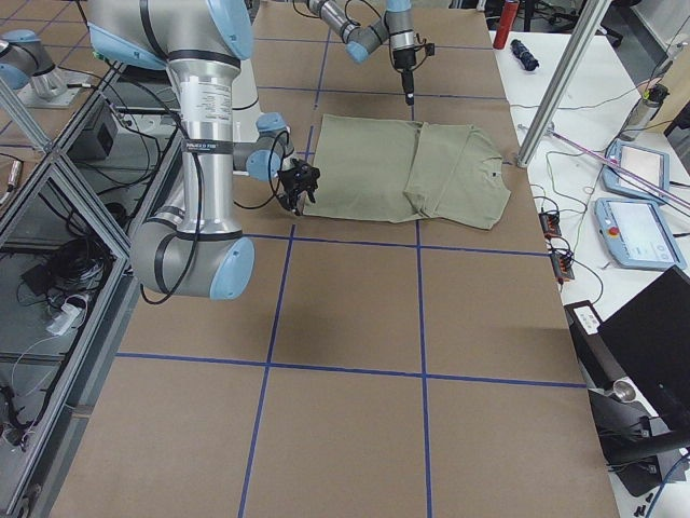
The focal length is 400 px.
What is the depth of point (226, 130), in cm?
68.6
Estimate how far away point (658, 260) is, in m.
1.29
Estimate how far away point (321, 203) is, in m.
1.33
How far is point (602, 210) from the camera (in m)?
1.42
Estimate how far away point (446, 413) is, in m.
0.95
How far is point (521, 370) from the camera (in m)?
1.01
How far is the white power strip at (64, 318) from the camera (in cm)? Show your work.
Opposite edges: (54, 332), (73, 305)
Real size: about 15.7 cm
Size in the image = sqrt((73 - 54)^2 + (332 - 305)^2) = 33 px
Distance from the camera = focal length * real size / size in the image = 400 * 15.7 / 33 = 190.3 cm
